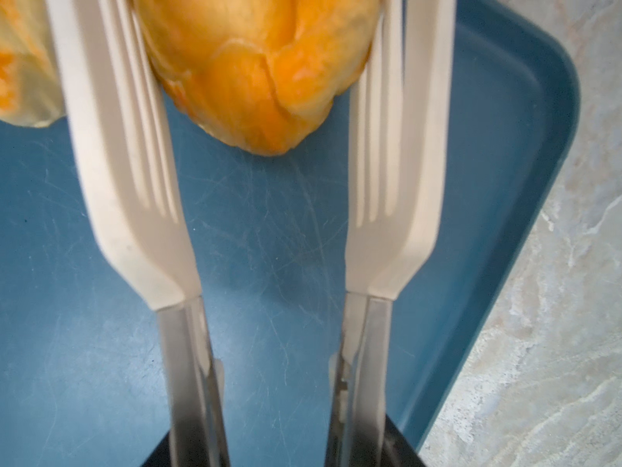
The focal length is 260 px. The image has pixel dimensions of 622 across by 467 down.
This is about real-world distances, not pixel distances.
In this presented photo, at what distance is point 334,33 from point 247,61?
0.02 m

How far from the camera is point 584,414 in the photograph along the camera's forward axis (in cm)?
19.9

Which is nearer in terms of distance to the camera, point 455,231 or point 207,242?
point 207,242

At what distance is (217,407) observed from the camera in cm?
5.8

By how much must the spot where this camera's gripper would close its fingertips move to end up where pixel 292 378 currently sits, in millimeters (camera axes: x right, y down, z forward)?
(3, 19, 51)

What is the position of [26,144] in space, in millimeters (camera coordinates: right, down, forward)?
(-120, -36, 98)

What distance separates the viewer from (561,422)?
7.70 inches

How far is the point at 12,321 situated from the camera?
0.346 ft

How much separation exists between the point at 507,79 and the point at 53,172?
21.2cm

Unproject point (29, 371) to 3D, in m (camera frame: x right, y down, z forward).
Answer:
(-0.141, 0.064, 0.109)

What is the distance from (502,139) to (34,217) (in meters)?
0.23

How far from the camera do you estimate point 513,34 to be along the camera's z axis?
0.442 ft

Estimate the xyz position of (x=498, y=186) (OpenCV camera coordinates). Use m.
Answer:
(0.096, -0.022, 0.152)

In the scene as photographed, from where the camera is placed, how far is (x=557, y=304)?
17.8 cm

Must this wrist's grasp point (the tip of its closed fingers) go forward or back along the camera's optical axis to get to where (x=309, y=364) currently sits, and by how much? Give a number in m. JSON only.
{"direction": "forward", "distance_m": 0.052}

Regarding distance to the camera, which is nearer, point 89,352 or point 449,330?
point 89,352

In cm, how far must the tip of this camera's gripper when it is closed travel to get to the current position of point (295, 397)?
6.2

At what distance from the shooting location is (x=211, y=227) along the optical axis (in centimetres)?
12.0

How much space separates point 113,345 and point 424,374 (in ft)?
0.57

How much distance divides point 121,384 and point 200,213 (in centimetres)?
9.3

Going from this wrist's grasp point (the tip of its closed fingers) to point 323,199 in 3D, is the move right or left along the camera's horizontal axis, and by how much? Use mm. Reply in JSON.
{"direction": "right", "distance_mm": 18}

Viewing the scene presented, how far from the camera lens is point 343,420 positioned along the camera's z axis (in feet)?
0.20

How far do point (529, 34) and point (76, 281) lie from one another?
0.23 metres

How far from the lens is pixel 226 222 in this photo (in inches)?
4.78

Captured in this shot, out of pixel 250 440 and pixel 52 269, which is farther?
pixel 250 440
